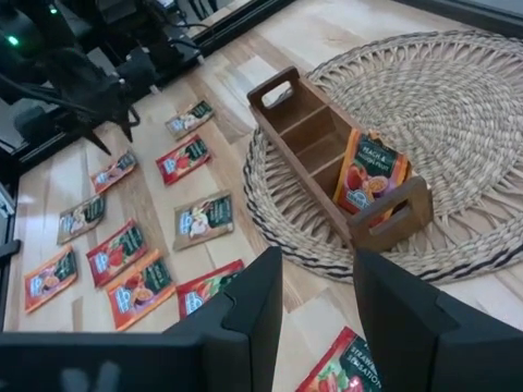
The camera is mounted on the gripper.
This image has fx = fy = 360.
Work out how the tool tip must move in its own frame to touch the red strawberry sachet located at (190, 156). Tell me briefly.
Move 14.7 cm left, 6.7 cm down and 40.3 cm forward.
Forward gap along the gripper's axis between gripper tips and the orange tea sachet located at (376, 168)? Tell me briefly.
Around 19.8 cm to go.
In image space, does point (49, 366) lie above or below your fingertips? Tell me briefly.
In the shot, point (49, 366) is below the fingertips.
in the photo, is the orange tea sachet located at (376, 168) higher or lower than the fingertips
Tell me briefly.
In the photo, the orange tea sachet located at (376, 168) appears higher than the fingertips.
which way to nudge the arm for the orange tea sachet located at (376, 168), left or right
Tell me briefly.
Hmm, right.
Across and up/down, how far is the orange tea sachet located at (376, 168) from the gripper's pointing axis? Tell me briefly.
Shift 6.8 cm right and 2.7 cm down.
